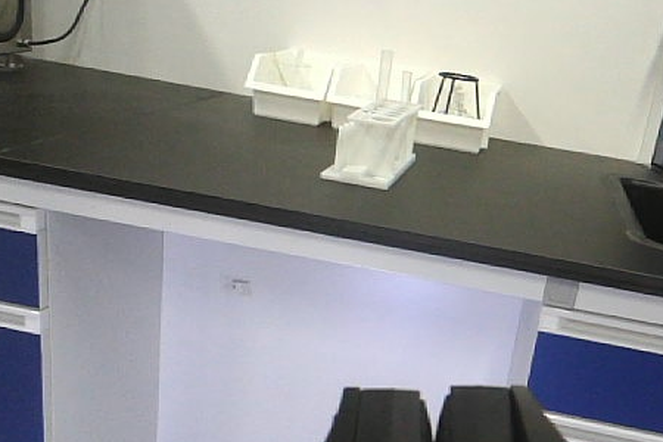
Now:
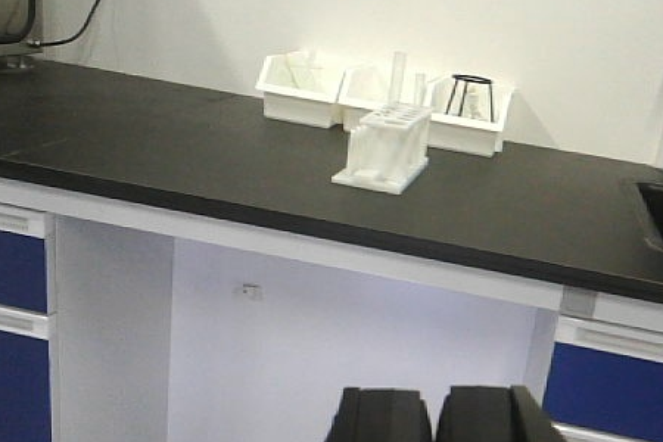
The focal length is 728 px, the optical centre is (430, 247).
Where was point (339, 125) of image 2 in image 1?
[327, 123]
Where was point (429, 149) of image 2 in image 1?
[416, 146]
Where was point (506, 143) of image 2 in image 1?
[491, 140]
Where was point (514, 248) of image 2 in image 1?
[499, 240]
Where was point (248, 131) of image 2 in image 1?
[237, 129]
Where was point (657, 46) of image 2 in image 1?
[640, 44]
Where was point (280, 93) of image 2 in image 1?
[269, 91]
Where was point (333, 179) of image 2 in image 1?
[322, 174]
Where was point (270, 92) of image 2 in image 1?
[259, 90]
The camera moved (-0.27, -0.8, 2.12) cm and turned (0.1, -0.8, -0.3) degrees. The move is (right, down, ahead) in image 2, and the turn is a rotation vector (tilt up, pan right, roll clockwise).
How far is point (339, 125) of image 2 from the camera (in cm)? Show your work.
Same point in image 1: (327, 123)
Lens distortion: small
Without the rotation = (327, 123) rotated by (-0.1, 0.8, 0.3) degrees = (338, 124)
Disparity in x = 338 − 339 = -1 px, too small to triangulate
Depth ≈ 140.8 cm
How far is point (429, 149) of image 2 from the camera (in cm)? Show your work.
Same point in image 1: (416, 146)
Lens distortion: small
Without the rotation = (416, 146) rotated by (-0.1, 0.8, 0.3) degrees = (427, 147)
Disparity in x = 427 − 429 = -2 px, too small to triangulate
Depth ≈ 133.3 cm
